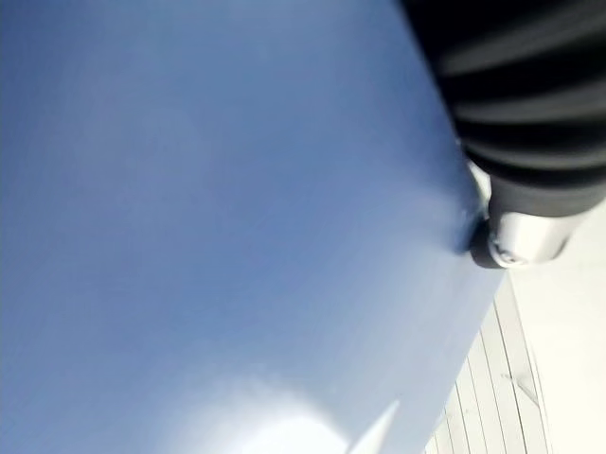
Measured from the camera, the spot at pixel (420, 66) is 0.07 meters away.
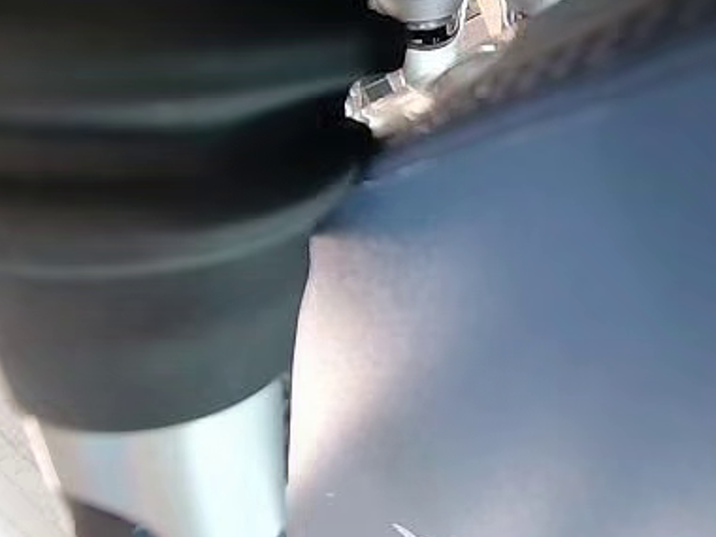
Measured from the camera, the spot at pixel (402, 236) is 0.07 meters away.
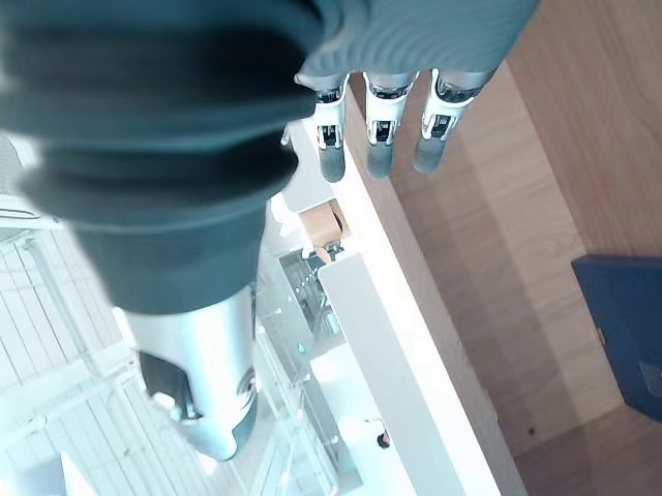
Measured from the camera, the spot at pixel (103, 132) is 0.05 meters away.
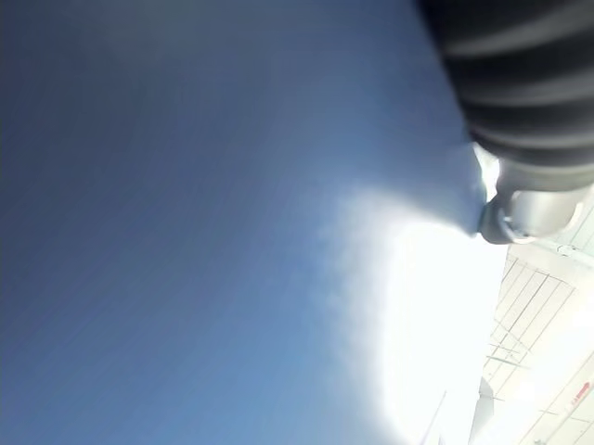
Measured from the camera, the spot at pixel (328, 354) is 0.07 meters away.
